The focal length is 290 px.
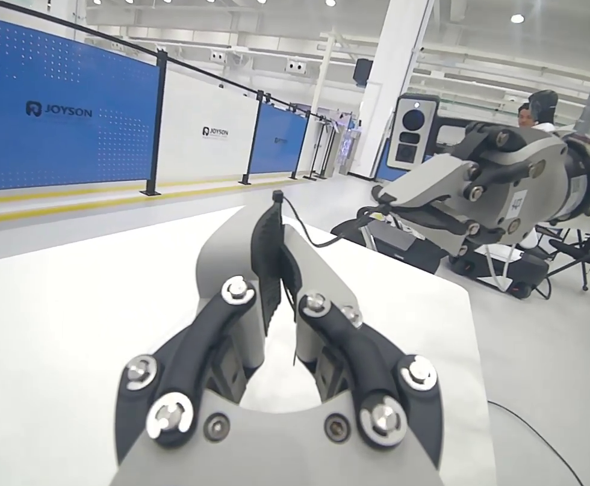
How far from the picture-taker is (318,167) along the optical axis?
532.0 centimetres

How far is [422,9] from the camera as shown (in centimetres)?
479.4

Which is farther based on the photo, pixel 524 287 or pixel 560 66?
pixel 560 66

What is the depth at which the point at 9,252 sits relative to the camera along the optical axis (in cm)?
125.9

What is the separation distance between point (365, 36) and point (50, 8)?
6616 mm

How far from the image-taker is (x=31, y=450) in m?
0.179

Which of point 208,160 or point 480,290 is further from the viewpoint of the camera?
point 208,160

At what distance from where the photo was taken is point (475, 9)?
17.177 feet

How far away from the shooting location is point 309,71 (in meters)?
6.464

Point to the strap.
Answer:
(307, 233)

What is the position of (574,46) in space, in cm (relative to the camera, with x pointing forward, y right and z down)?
(505.2, 546.5, -379.2)

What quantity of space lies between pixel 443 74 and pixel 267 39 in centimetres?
405.1

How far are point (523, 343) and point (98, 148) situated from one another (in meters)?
2.969

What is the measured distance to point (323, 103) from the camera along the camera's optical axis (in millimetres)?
6776

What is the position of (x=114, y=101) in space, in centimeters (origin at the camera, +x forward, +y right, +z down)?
(185.3, -126.6, -99.3)

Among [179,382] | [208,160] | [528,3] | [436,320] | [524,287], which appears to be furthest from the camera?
[528,3]

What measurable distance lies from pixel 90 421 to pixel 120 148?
2.319 metres

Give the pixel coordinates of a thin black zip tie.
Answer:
[279,198]

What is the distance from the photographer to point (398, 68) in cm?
521.6
